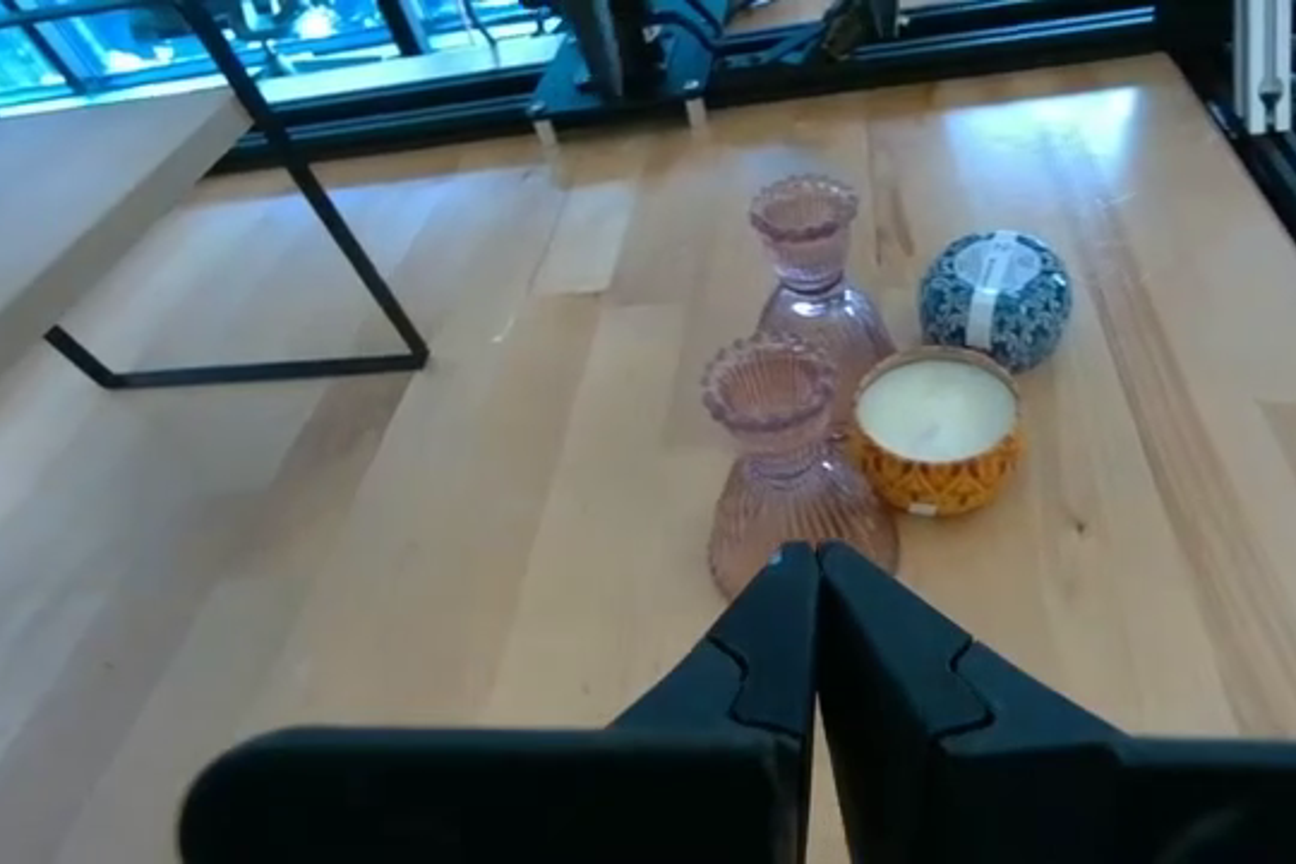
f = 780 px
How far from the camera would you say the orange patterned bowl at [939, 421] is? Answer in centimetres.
Around 27.6 cm.
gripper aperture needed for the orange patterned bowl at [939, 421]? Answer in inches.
That'd be about 2.2 in.
